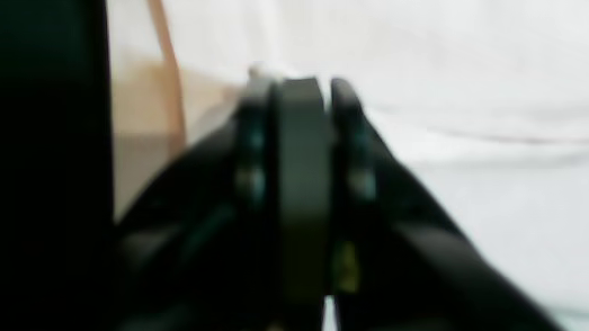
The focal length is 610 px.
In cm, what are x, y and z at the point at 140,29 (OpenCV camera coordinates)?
(-3.9, -3.5, 15.5)

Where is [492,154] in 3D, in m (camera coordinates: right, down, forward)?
(0.050, -0.003, 0.155)

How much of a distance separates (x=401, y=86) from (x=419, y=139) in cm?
1.4

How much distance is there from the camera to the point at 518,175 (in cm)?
15.6

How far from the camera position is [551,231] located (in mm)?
160

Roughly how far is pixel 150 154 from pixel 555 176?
0.10m

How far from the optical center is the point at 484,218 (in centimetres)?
16.1

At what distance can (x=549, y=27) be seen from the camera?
144 mm

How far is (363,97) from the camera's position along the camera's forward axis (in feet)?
0.51

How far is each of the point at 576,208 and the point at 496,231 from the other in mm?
21

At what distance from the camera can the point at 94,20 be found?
158 mm

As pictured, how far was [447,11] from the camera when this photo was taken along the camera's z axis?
0.15 meters

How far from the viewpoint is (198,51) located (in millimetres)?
153

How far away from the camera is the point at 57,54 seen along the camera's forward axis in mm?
162

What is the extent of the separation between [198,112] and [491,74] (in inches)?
2.90

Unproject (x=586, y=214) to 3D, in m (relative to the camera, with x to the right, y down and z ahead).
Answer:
(0.075, 0.013, 0.157)

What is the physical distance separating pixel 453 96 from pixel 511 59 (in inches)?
0.64
